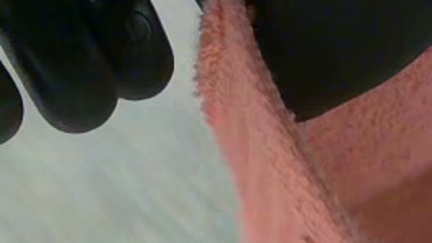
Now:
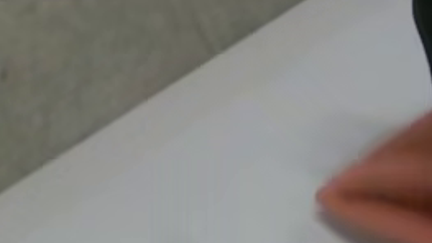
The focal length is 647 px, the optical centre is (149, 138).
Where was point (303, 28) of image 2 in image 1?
out of view
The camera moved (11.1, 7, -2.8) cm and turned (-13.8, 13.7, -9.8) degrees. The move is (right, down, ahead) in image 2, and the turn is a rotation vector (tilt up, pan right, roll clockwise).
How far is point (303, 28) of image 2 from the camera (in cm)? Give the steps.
In image 1: out of view, so can't triangulate
Depth ≈ 61.1 cm
